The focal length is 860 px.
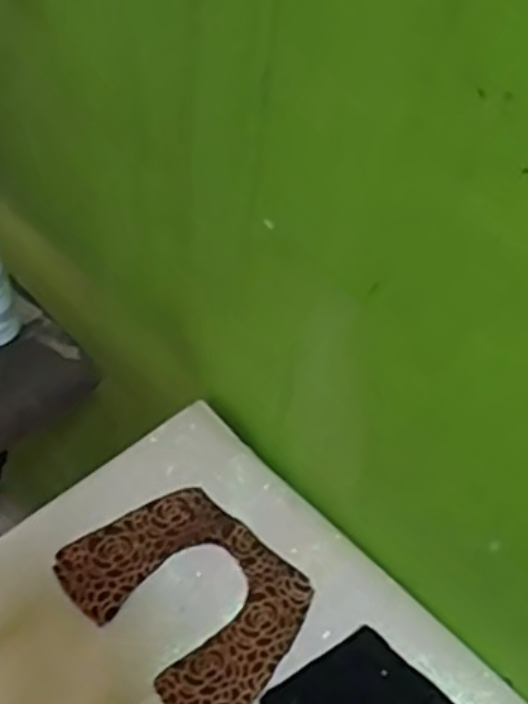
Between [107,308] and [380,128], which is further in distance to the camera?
[107,308]

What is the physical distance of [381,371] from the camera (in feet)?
1.634

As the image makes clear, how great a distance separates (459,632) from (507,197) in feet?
1.061

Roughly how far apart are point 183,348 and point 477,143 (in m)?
0.368

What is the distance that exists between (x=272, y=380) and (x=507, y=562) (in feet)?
0.660

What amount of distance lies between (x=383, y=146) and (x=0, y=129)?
0.415 meters

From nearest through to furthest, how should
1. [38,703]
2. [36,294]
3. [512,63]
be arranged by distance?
1. [512,63]
2. [38,703]
3. [36,294]

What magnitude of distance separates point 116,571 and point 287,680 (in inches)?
5.38

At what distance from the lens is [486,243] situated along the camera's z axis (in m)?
0.393

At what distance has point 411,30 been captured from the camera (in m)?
0.374

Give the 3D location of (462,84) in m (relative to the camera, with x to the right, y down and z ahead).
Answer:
(0.079, -0.106, 0.366)

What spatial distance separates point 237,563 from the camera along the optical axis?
0.592 meters

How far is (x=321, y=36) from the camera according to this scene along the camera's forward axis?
0.416 metres

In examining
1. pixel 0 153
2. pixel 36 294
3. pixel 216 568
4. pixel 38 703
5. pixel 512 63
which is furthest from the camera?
pixel 36 294

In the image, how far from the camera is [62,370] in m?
0.698

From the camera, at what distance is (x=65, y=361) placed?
2.304 feet

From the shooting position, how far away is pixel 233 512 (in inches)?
24.00

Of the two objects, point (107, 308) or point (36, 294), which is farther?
point (36, 294)

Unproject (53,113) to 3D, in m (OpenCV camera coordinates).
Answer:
(-0.153, -0.171, 0.646)

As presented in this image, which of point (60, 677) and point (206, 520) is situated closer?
point (60, 677)

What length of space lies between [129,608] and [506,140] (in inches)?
14.80

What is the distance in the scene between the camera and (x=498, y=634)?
1.786 feet

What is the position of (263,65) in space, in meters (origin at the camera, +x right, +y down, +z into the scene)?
(-0.001, -0.142, 0.454)
